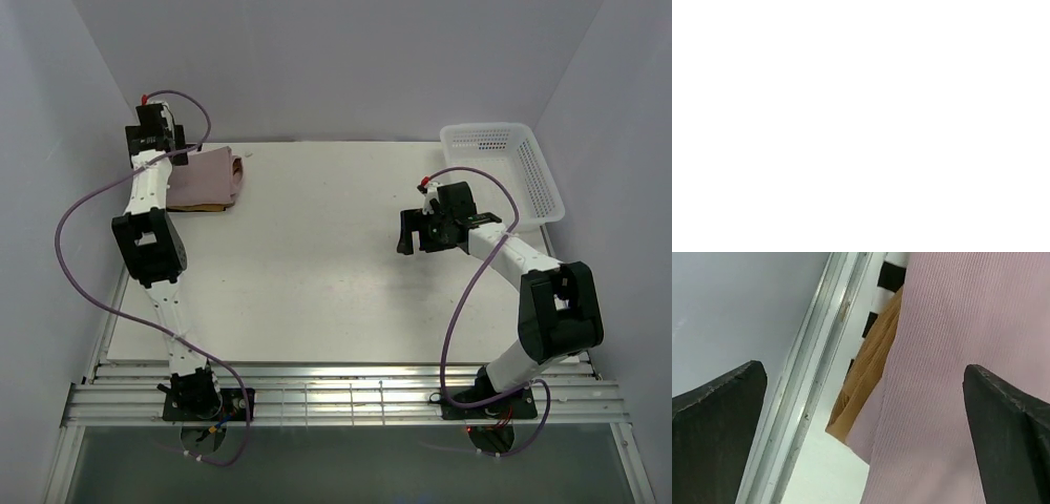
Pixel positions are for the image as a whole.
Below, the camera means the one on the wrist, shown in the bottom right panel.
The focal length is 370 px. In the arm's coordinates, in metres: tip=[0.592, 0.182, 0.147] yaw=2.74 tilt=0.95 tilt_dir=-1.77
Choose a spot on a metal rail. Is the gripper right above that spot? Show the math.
Metal rail: pixel (818, 357)
Going straight down, the gripper lands at: (901, 364)
Error right in the picture ≈ -0.090 m
Error up in the picture ≈ 0.001 m
Picture right, in the arm's axes = (cos(yaw), sin(yaw)) = (cos(2.74), sin(2.74)) = (-0.920, 0.391)
Picture up, in the arm's axes = (-sin(yaw), cos(yaw)) = (-0.391, -0.920)
Move = error right × picture right + error up × picture up = -0.090 × (-0.920, 0.391) + 0.001 × (-0.391, -0.920) = (0.082, -0.036) m
New position = tip + move = (0.592, 0.182) + (0.082, -0.036) = (0.674, 0.146) m
Distance to move = √(0.082² + (-0.036)²) = 0.090 m
Lined up (within 0.02 m)? 0.090 ≥ 0.02, so no
